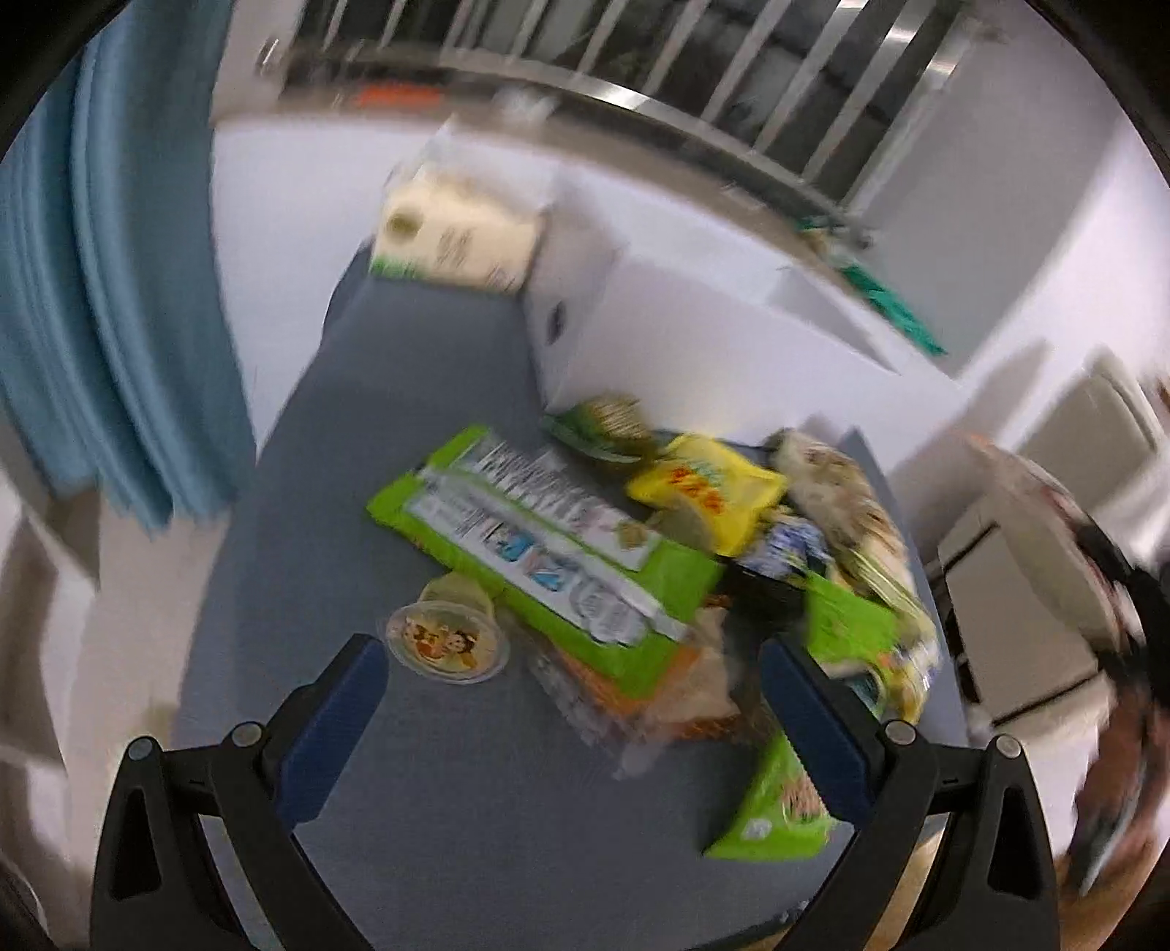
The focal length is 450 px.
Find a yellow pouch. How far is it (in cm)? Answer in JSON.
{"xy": [696, 470], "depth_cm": 25.9}
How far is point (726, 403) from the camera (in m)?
0.296
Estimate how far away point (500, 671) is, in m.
0.182
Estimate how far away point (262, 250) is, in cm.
36.7
